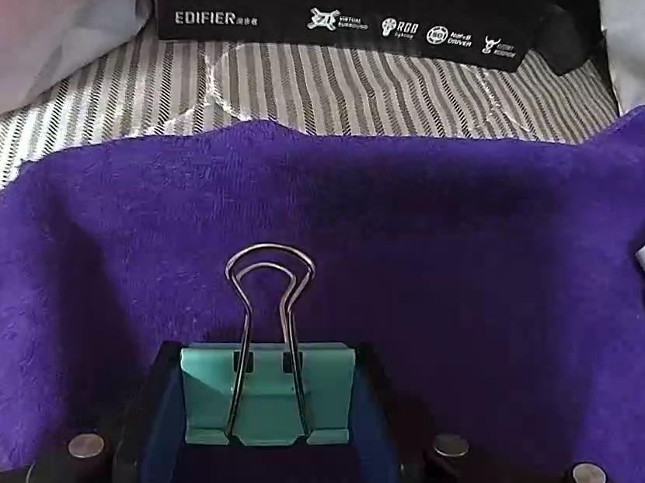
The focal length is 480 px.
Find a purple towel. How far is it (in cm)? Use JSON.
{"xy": [487, 270], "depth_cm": 16.8}
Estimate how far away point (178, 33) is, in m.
0.217
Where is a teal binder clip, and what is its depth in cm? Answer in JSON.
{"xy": [288, 393], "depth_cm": 10.8}
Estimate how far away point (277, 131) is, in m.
0.147
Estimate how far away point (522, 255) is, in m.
0.174
